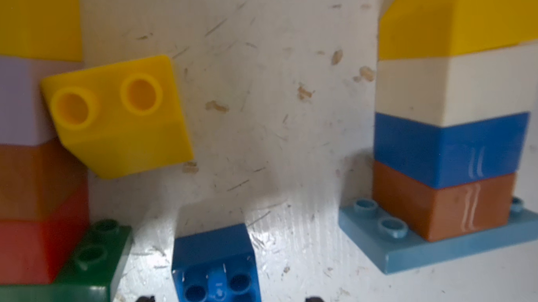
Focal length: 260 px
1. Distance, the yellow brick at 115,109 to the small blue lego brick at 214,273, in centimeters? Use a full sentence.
The distance from the yellow brick at 115,109 to the small blue lego brick at 214,273 is 5.6 cm.
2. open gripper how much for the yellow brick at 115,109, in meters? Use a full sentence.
The breadth of the yellow brick at 115,109 is about 0.032 m.
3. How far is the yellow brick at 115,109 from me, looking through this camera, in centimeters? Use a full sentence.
The range from the camera to the yellow brick at 115,109 is 6.7 cm.
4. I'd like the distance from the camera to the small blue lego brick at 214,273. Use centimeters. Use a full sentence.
Seen from the camera, the small blue lego brick at 214,273 lies at a depth of 8.7 cm.
